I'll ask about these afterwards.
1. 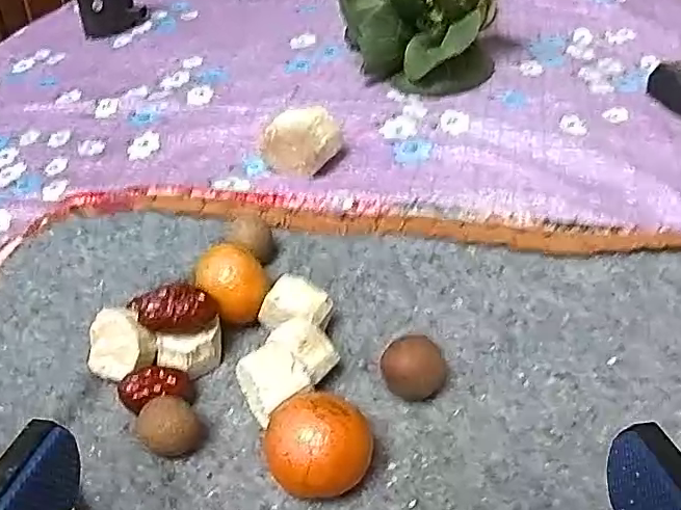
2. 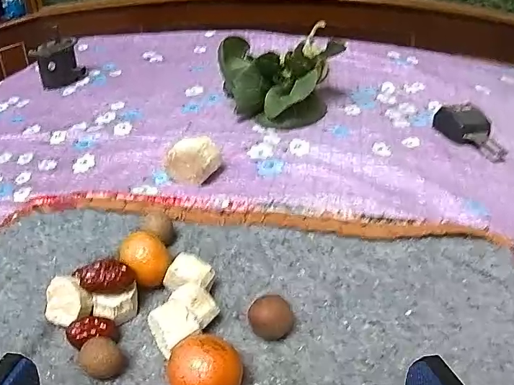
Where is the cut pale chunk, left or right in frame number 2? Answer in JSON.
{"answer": "left"}
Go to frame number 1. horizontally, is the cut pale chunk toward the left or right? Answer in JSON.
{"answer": "left"}
